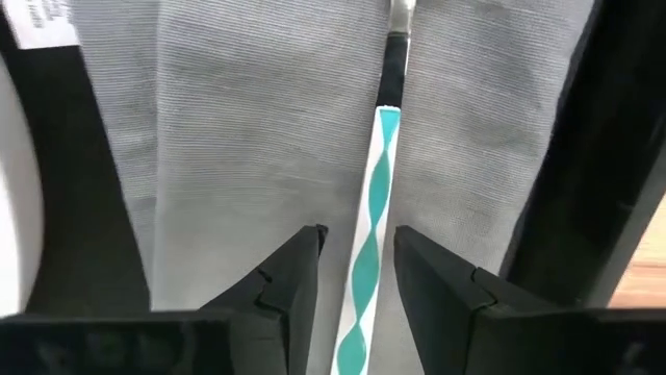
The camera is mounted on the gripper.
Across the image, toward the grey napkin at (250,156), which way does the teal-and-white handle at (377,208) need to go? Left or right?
Left.

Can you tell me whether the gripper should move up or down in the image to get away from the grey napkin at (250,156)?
Down.

